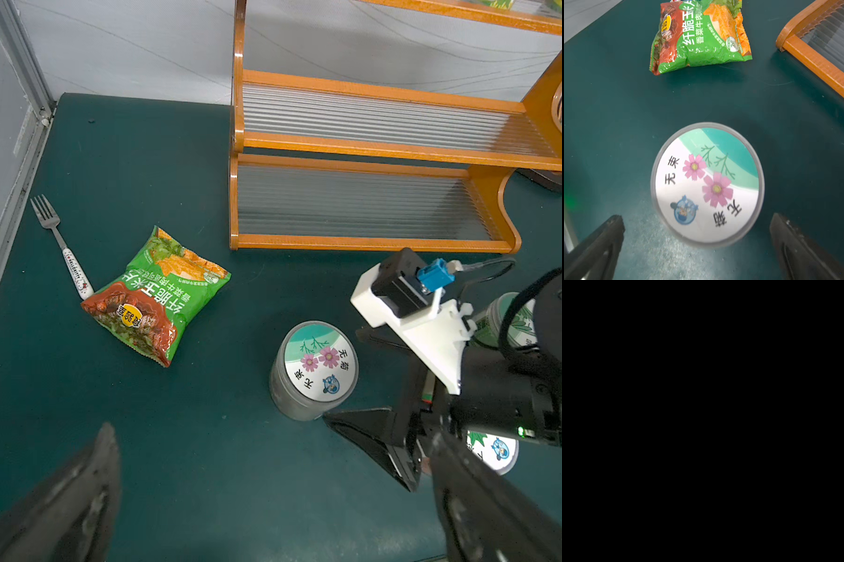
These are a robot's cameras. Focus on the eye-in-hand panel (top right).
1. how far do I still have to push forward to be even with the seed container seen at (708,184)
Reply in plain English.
1.0 inches more.
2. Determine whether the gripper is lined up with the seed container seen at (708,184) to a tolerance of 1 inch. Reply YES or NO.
YES.
